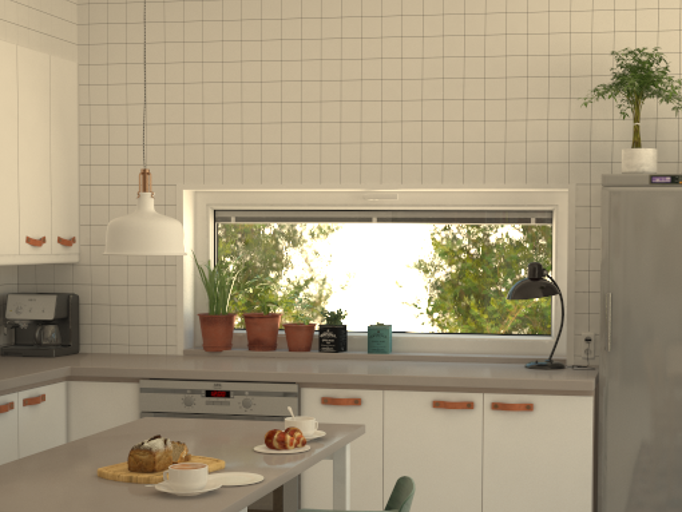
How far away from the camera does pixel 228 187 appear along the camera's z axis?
569cm

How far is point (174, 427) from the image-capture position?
3989 millimetres

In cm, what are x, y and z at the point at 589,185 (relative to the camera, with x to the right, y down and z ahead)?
(111, -32, 523)

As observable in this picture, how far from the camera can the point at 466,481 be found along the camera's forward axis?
4.84 metres

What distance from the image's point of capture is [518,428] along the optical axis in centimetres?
477

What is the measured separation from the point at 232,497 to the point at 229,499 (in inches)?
0.6

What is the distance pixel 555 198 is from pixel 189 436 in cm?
234

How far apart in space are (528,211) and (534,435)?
119 cm

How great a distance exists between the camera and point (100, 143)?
587cm

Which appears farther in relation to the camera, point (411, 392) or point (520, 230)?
point (520, 230)

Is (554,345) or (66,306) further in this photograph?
(66,306)

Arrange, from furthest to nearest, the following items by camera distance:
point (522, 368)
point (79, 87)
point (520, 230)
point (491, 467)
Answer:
point (79, 87) → point (520, 230) → point (522, 368) → point (491, 467)

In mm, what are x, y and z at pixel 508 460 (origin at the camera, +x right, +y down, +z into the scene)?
(684, 837, 4785)

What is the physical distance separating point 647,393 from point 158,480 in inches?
92.0

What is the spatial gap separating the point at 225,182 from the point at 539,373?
5.87 ft

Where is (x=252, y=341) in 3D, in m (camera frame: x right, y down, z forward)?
(-0.42, 0.41, 5.67)

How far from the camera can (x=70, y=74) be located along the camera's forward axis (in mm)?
5813

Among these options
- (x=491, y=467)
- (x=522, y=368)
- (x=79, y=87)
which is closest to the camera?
(x=491, y=467)

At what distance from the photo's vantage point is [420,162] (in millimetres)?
5440

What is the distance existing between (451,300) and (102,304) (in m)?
1.69

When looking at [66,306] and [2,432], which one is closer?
[2,432]

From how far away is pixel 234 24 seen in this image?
5.68 meters

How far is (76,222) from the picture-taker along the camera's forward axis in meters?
5.87
